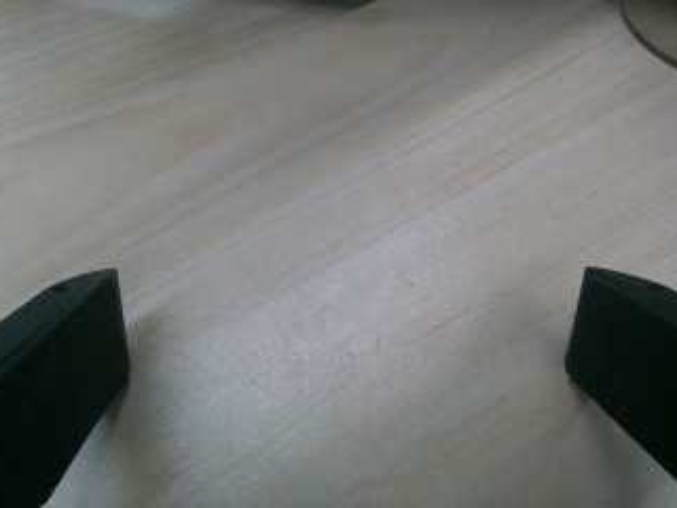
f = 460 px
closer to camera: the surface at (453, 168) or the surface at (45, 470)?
the surface at (45, 470)
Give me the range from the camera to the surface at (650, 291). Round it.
8 centimetres
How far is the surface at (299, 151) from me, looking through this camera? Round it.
14 centimetres
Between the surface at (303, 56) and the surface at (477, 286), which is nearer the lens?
the surface at (477, 286)
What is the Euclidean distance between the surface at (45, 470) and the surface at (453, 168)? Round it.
13 centimetres
